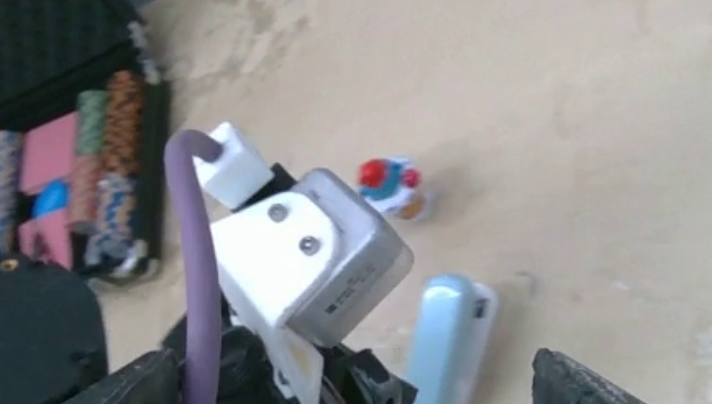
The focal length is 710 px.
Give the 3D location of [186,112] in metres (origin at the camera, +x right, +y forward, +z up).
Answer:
(-0.159, 0.681, 0.082)

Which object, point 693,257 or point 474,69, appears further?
point 474,69

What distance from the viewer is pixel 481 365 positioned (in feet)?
1.459

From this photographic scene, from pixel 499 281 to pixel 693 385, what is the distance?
13.1 centimetres

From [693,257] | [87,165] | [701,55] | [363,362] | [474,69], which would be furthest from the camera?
[87,165]

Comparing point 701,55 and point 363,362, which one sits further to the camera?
point 701,55

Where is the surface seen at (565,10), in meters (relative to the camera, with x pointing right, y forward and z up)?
(0.142, 0.496, 0.128)

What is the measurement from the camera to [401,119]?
542 millimetres

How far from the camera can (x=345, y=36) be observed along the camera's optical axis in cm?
60.1

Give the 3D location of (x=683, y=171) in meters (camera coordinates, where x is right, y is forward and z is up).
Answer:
(0.191, 0.417, 0.017)

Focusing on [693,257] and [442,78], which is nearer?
[693,257]

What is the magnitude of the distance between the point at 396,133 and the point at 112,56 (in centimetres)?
32.0

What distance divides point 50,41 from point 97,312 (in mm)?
603

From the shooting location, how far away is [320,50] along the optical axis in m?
0.612

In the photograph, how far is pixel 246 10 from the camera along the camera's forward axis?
0.680 m

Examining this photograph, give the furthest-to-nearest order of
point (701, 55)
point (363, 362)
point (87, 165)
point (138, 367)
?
point (87, 165) > point (701, 55) > point (363, 362) > point (138, 367)

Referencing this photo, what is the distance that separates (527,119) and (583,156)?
0.050m

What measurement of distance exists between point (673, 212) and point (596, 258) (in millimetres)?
51

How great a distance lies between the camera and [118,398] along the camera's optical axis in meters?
0.108

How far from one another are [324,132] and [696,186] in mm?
283

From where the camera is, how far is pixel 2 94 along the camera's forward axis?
0.774m

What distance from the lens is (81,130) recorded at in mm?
686

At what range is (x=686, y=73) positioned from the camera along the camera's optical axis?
0.436 m
